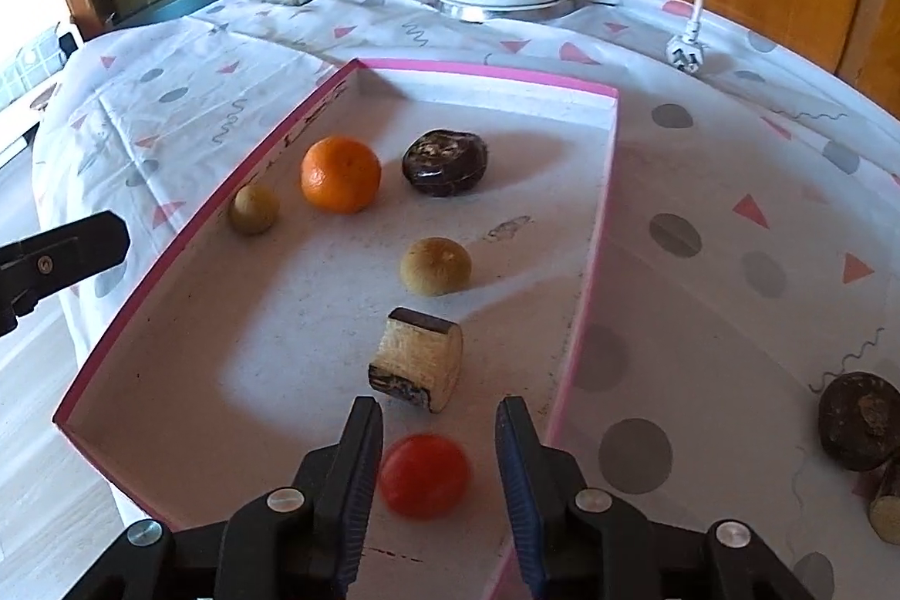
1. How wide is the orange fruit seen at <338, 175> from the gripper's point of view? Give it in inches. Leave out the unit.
1.6
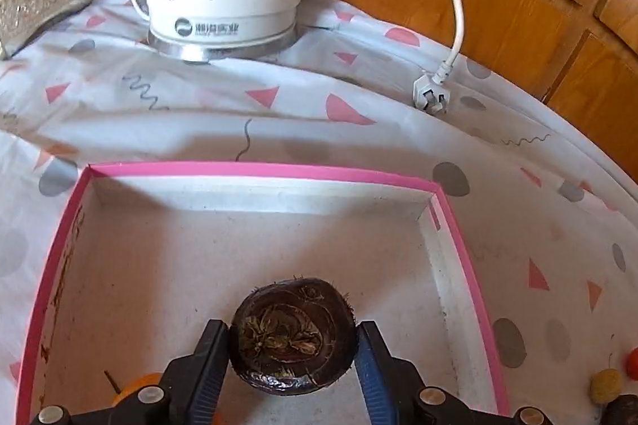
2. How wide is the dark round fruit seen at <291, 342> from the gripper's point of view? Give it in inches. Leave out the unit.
1.6
